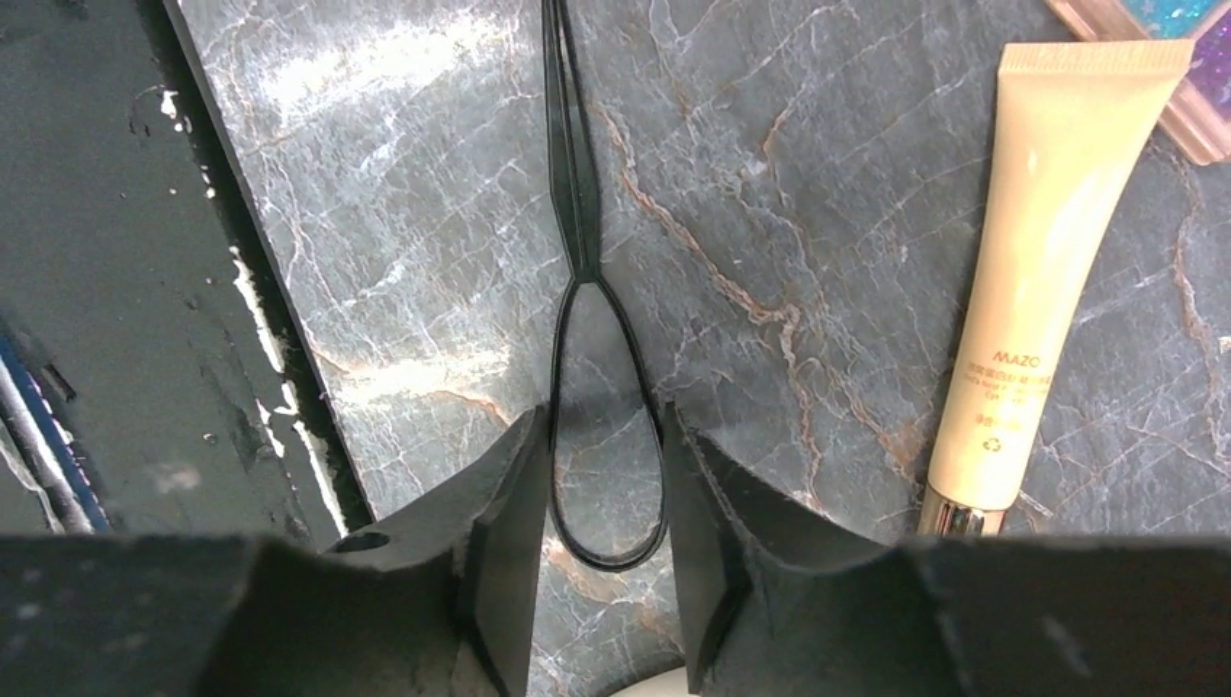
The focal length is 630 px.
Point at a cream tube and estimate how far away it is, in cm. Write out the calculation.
Location: (1083, 95)
Edges: (927, 480), (1102, 43)
Size in the image = √((1102 − 927)² + (480 − 43)²) = 471 px
Actual size ≈ 9.6 cm
Depth = focal length × actual size ÷ size in the image = 630 × 9.6 ÷ 471 = 12.8 cm
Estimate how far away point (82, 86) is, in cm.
13.0
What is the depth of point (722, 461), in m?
0.107
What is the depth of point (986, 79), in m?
0.130
